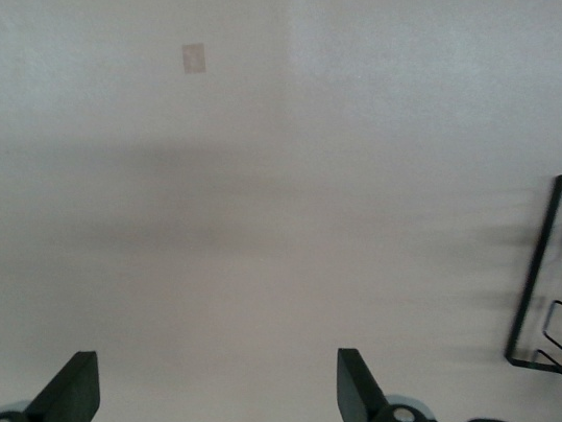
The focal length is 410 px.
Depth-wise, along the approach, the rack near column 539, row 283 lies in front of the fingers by 0.28 meters.
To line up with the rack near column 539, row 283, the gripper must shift right.
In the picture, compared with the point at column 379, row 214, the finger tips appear lower.
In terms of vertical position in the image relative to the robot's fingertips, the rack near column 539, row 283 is further up.
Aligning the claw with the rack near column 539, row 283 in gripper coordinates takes 0.34 meters to the right and 0.05 meters down.
